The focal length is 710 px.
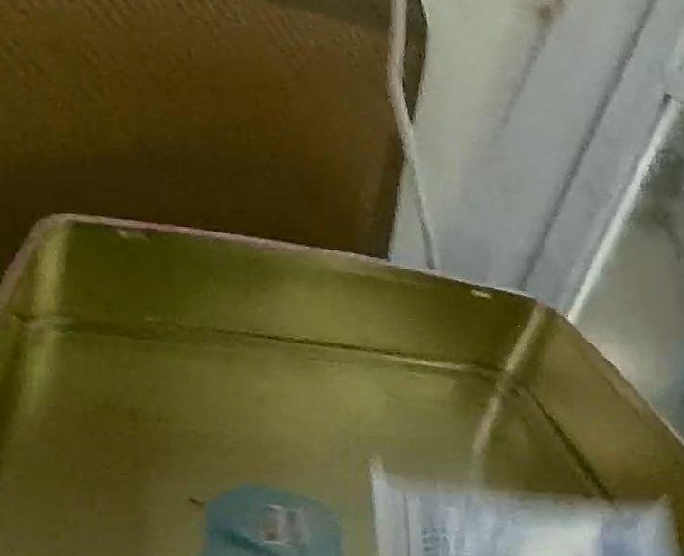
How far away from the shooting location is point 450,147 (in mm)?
506

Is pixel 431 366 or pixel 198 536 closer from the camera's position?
pixel 198 536

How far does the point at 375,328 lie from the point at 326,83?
14.4 centimetres

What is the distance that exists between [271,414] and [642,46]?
0.371m

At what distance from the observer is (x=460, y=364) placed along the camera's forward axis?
0.424 meters

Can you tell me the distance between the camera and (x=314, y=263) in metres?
0.382

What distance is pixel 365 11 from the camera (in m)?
0.391

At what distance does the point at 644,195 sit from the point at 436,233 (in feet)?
0.522

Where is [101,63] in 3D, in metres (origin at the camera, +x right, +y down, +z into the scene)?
(-0.121, -0.109, 0.326)

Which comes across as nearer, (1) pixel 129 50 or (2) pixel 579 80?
(1) pixel 129 50

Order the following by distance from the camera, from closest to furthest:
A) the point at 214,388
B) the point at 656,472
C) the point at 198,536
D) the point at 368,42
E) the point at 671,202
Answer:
the point at 198,536, the point at 656,472, the point at 214,388, the point at 368,42, the point at 671,202

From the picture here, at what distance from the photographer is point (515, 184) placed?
0.531 meters

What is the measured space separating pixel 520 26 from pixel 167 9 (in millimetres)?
267

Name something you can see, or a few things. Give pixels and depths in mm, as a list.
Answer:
- open tin box (265,324): 387 mm

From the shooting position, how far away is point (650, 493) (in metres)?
0.297

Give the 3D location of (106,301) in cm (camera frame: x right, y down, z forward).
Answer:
(-12.0, 0.7, 34.7)

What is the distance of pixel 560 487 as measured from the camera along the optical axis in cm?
34.6

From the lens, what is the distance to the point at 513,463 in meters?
0.365
